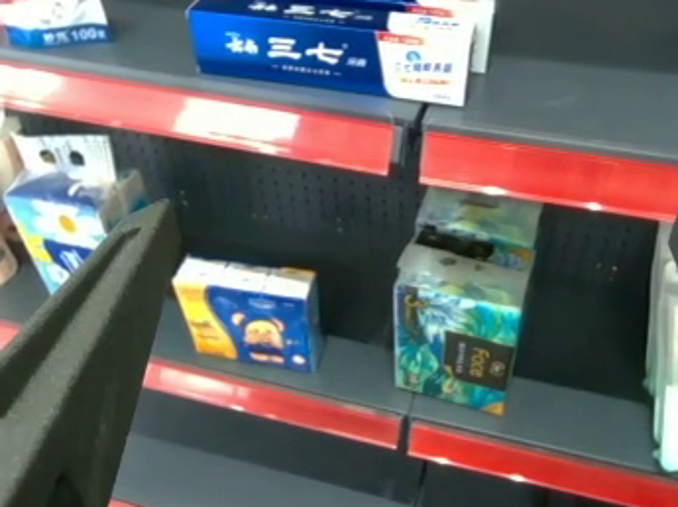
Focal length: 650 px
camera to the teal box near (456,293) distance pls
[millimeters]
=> 649 millimeters.
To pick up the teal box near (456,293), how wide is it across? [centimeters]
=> 13.1 centimeters.
